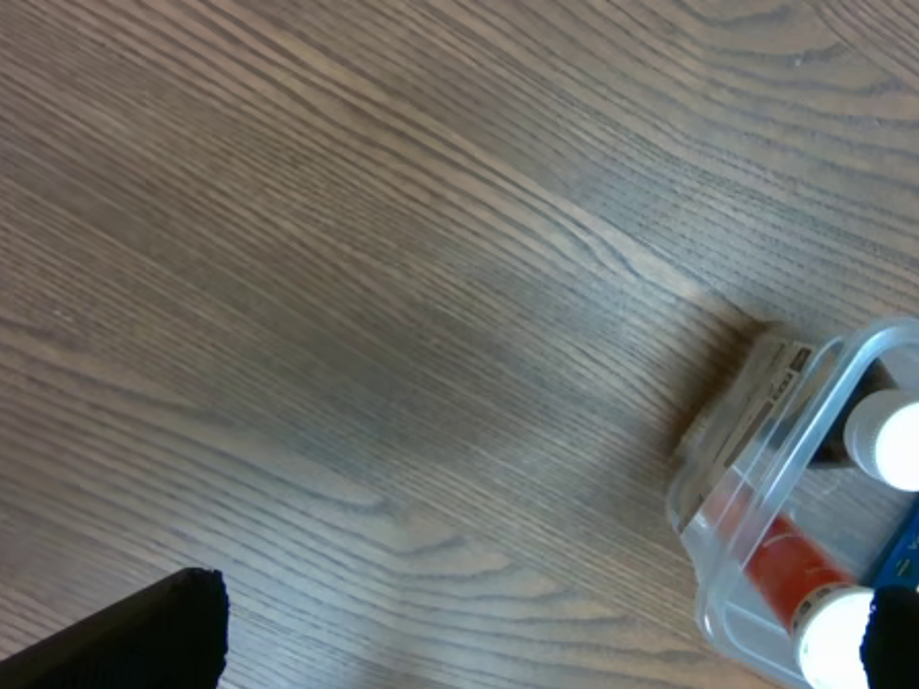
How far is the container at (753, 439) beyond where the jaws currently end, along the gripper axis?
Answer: Around 142 mm.
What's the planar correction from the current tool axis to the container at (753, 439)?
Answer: 78 mm to the right and 60 mm down.
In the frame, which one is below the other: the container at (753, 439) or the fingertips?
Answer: The fingertips.
